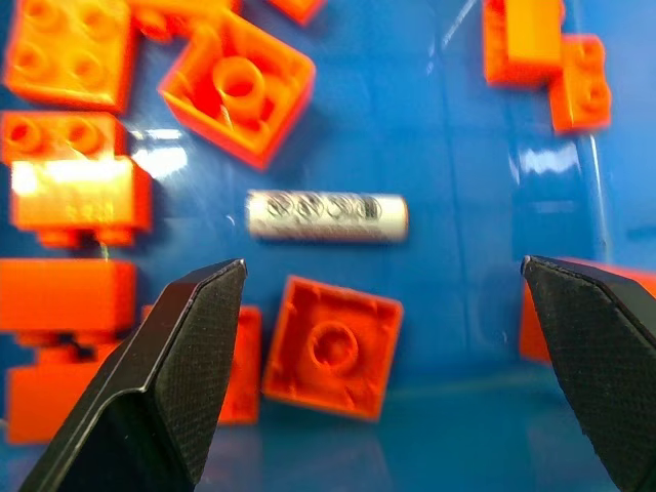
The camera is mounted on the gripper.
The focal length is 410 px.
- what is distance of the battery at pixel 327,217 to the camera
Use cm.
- roughly 12.6cm
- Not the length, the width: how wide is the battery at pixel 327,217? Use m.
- roughly 0.015m
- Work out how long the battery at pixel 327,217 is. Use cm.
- roughly 5.1cm
